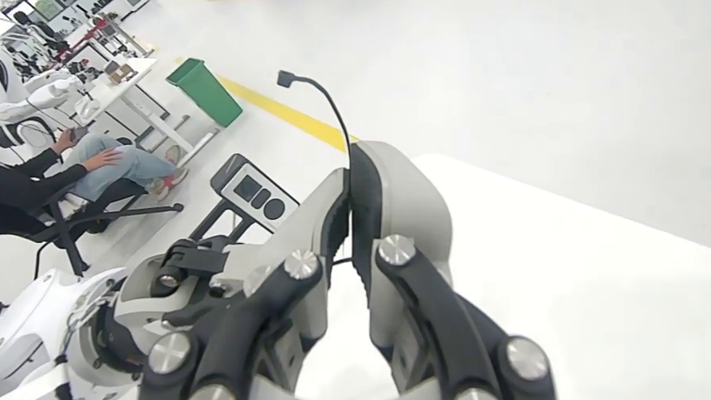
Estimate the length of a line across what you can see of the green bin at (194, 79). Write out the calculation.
True size ≈ 49.8 cm
Edges: (179, 65), (231, 121)
Size in the image = √((231 - 179)² + (121 - 65)²) = 76 px
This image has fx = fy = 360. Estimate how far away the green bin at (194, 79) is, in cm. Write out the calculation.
Depth = focal length · true size / size in the image = 360 · 49.8 / 76 = 235.9 cm
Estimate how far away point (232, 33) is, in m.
4.05
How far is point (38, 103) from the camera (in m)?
2.02
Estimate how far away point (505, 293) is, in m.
0.36
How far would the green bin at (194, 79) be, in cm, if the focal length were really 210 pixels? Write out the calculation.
Depth = focal length · true size / size in the image = 210 · 49.8 / 76 = 137.6 cm
